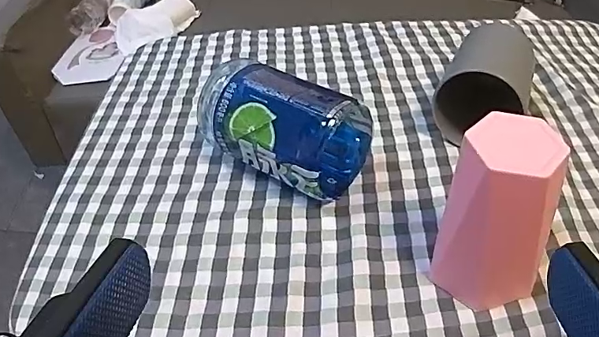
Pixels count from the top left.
Question: Let me know the length of the blue bottle at <302, 133>. I need it in centimeters. Leave out the unit.
Answer: 12.2

Question: How wide does the hand have to open to take the blue bottle at <302, 133>? I need it in centimeters. Leave out the unit.
Answer: 6.8

Question: Give me the depth of the pink hexagonal cup at <512, 166>. I need it in centimeters. Leave out the unit.
Answer: 21.0

Question: What's the camera depth reading for the grey round cup at <490, 69>? I need it in centimeters. Leave out the unit.
Answer: 33.0

Question: What depth would a depth sensor at the camera report for the blue bottle at <302, 133>? I need it in centimeters. Leave out the unit.
Answer: 29.6

